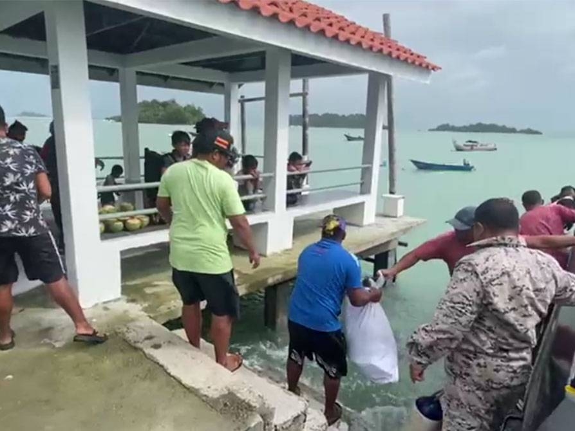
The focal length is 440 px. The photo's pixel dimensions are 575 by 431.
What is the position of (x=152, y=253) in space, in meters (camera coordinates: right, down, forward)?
(-1.74, 0.49, 5.62)

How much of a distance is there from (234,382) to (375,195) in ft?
17.9

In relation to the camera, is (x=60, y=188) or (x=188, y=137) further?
(x=188, y=137)

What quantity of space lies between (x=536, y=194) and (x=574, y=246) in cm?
219

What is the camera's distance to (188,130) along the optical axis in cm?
700

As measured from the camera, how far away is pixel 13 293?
376 cm

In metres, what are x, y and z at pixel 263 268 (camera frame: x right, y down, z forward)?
(-0.29, 0.64, 5.24)

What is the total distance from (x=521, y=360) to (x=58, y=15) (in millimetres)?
3792

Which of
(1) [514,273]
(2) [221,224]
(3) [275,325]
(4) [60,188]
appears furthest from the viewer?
(3) [275,325]

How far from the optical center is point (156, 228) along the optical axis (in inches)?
187

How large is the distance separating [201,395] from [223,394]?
12 centimetres

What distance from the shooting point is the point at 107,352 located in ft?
9.73

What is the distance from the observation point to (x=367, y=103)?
7.14m

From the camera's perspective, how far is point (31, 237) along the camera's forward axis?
2843 mm

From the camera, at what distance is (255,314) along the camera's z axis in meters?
6.48

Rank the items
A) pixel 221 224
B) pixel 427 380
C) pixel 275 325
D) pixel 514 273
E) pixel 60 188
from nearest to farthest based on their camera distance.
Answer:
pixel 514 273
pixel 221 224
pixel 60 188
pixel 427 380
pixel 275 325

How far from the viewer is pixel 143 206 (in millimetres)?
6495

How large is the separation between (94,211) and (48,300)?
915 millimetres

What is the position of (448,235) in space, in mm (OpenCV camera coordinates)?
(1216, 148, 3322)

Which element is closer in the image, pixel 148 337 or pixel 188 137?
pixel 148 337

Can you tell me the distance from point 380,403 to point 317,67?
5052 millimetres

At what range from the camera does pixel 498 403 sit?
2157 millimetres

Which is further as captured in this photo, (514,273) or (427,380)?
(427,380)
